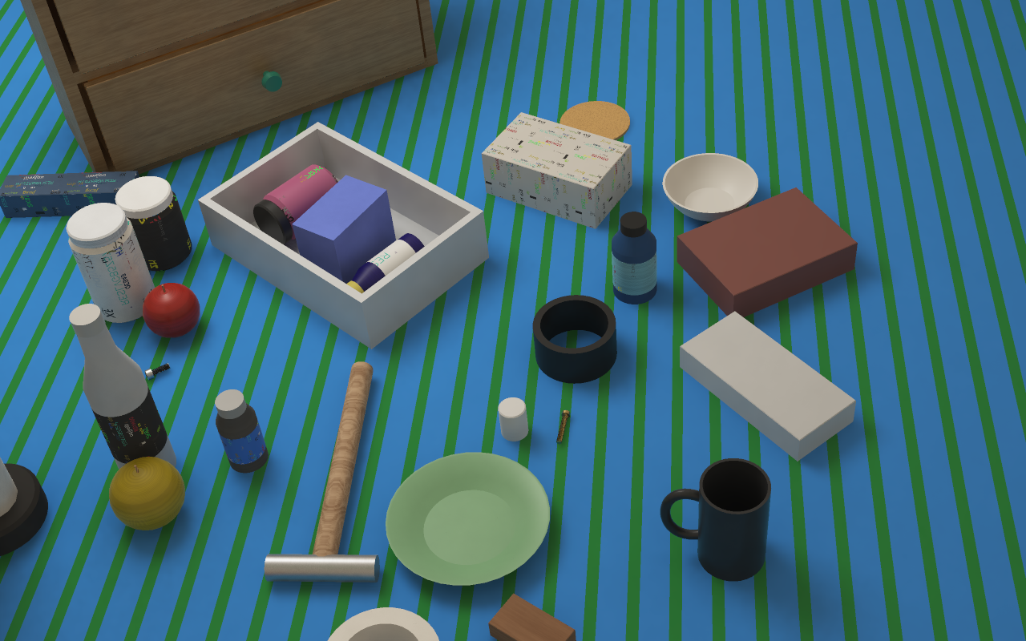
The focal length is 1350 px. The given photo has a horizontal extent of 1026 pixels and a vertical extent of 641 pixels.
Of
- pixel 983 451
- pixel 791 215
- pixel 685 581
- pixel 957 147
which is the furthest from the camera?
pixel 957 147

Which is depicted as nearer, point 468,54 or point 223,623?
point 223,623

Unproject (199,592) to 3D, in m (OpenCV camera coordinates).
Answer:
(-0.311, 0.271, 1.338)

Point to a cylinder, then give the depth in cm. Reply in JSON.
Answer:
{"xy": [513, 419], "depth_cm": 141.9}

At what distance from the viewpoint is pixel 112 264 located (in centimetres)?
155.9

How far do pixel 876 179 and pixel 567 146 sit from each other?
0.39 meters

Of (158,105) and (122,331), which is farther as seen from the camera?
(158,105)

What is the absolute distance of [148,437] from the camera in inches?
55.03

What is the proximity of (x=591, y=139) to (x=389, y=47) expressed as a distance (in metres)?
0.37

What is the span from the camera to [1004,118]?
1773 millimetres

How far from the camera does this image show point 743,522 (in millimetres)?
1232

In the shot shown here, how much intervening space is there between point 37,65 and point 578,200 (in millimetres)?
931

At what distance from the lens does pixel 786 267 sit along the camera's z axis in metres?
1.54

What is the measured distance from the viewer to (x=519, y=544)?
1336 millimetres

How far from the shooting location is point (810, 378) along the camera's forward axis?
1429mm

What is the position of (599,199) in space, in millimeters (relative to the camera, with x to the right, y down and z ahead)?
(108, -149, 1663)

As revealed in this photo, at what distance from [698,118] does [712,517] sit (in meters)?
0.75

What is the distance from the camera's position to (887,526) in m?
1.33
